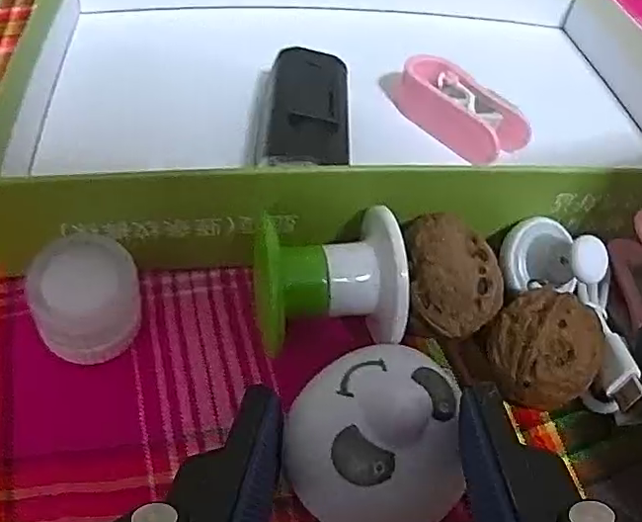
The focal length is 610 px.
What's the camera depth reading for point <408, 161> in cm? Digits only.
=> 19.7
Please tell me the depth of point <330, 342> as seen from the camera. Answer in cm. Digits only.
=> 15.1
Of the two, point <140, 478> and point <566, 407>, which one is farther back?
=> point <566, 407>
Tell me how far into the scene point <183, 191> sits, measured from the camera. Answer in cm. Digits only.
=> 13.6
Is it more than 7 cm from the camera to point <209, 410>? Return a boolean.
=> true
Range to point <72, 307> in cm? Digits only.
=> 12.8
